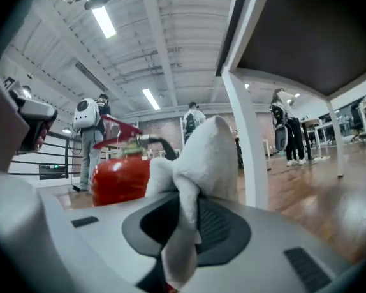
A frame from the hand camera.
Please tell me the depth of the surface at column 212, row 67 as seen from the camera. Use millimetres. 2348 mm
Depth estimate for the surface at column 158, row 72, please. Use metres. 2.434 m
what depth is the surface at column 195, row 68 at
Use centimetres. 241.9 cm
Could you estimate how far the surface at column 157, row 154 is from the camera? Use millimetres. 4217 mm
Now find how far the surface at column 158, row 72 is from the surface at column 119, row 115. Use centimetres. 317.4 cm
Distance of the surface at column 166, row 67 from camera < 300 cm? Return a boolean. true
